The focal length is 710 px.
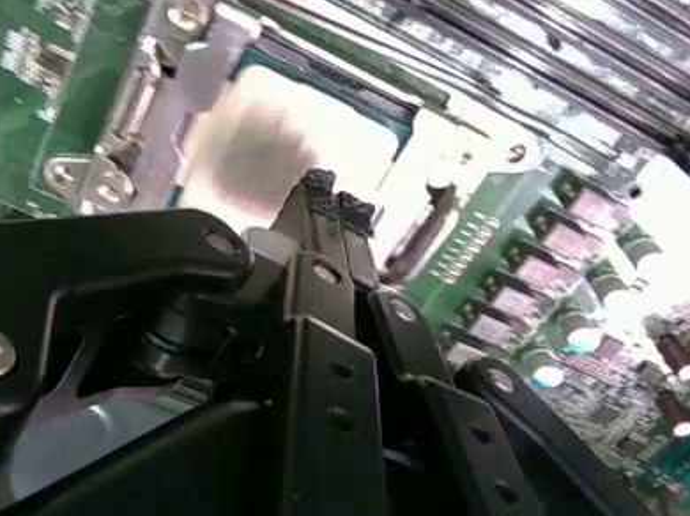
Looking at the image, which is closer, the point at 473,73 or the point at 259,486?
the point at 259,486

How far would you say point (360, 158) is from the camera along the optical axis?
0.16 metres

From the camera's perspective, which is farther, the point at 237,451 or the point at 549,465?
the point at 549,465

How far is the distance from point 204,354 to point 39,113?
87 millimetres

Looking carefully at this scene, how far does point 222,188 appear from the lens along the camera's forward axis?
6.44 inches

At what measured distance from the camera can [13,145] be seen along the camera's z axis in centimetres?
16.3

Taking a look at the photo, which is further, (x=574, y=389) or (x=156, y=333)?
(x=574, y=389)

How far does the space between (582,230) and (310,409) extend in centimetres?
11.8

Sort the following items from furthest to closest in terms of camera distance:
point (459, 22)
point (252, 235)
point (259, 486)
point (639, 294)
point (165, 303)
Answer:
point (639, 294), point (459, 22), point (252, 235), point (165, 303), point (259, 486)

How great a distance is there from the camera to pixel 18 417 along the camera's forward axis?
67 mm

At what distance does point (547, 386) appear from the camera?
0.20 metres

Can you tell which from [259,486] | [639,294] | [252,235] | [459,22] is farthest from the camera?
[639,294]

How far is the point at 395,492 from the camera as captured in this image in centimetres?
8.7

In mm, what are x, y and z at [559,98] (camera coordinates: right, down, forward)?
(47, -36, 163)

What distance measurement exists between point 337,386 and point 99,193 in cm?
10.2

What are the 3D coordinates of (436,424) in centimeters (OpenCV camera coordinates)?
(1.2, 2.2, 9.3)

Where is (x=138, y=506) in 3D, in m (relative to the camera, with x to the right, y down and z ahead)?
(-0.020, 0.024, 0.066)

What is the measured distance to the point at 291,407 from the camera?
8.0cm

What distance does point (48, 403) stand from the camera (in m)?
0.09

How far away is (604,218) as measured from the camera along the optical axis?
175mm

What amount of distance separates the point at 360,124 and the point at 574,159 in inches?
2.08

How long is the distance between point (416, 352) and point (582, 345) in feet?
0.31

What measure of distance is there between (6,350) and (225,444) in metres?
0.03
